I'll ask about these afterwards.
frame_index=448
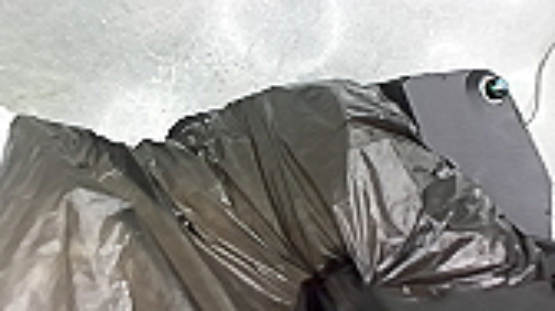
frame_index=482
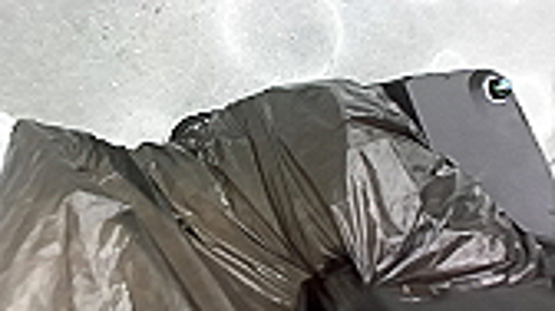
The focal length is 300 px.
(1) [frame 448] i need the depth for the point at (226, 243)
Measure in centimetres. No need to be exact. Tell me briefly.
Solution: Somewhere near 13 centimeters.
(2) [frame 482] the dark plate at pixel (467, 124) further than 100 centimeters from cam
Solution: No.
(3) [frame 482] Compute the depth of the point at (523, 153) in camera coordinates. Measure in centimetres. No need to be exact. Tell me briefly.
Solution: Approximately 56 centimeters.
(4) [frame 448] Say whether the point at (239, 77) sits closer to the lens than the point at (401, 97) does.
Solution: No.
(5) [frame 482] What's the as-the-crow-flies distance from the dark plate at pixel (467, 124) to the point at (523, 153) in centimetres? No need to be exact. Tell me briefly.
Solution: Somewhere around 12 centimeters.
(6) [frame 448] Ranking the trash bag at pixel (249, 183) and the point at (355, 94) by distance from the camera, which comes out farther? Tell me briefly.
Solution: The point at (355, 94) is further away.
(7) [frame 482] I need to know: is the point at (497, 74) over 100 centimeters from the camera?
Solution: No.
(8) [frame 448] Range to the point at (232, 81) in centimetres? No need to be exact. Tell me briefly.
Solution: Estimated at 78 centimeters.
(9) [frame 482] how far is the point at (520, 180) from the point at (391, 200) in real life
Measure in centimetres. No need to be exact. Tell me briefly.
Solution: My estimate is 57 centimeters.
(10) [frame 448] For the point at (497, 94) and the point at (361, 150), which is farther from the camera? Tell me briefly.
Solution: Probably the point at (497, 94).
